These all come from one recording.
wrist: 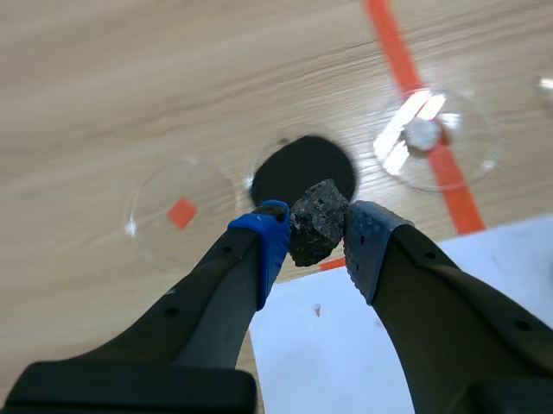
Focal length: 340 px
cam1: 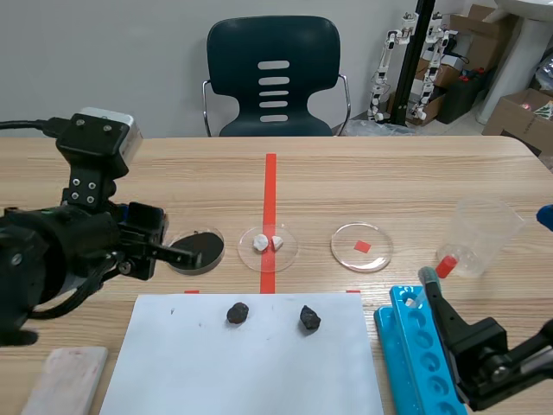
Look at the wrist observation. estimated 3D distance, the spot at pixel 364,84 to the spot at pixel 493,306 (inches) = 9.6
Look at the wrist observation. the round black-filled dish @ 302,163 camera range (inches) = 10.4
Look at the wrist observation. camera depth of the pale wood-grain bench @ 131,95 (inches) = 12.0
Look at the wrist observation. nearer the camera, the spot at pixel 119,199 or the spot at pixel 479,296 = spot at pixel 479,296
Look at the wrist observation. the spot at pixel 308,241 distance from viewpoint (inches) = 6.2
